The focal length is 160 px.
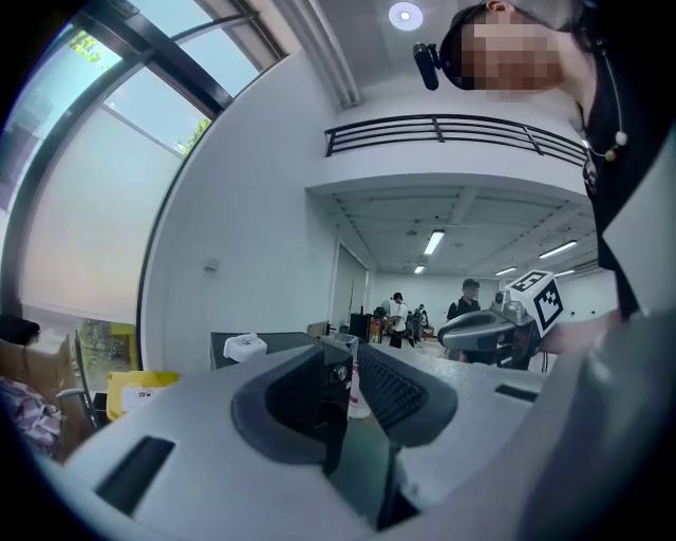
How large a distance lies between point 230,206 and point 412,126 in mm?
2339

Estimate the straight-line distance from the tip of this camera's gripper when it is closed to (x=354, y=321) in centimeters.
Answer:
366.7

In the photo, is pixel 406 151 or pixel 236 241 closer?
pixel 236 241

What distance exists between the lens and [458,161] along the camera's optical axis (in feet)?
3.793

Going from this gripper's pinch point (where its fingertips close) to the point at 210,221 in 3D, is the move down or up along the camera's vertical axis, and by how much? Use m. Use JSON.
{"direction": "up", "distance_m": 0.355}

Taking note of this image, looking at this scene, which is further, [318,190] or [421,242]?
[421,242]

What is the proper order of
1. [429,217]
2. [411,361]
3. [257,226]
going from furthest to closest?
[429,217], [257,226], [411,361]

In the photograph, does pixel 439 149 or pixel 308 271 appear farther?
pixel 308 271

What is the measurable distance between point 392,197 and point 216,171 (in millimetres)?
2104

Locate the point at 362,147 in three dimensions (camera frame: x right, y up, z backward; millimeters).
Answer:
(303, 1600, -1811)

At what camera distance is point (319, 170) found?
1766 mm

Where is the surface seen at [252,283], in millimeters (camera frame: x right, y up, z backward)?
(-709, -131, -1201)

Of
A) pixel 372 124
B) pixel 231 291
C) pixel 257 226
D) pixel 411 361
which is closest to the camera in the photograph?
pixel 411 361

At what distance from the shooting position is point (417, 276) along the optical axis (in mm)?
5131

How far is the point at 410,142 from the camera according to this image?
157.4 centimetres

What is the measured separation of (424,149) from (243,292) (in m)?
2.152

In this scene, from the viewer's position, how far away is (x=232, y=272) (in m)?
1.028

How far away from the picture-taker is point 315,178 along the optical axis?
176.3 cm

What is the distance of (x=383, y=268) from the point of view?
17.975 feet

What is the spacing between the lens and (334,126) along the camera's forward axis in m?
2.198

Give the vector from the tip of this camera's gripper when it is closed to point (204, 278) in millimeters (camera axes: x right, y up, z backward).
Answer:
(-867, -15, -721)

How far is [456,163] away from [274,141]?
176.8 cm

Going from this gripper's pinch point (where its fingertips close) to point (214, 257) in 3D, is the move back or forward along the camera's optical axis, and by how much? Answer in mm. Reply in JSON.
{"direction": "forward", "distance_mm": 785}

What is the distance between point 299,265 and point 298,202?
0.725 meters

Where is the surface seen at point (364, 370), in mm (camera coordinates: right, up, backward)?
(17, -72, -99)

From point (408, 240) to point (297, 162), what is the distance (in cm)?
285.4

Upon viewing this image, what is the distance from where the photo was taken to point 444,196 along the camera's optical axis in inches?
73.04
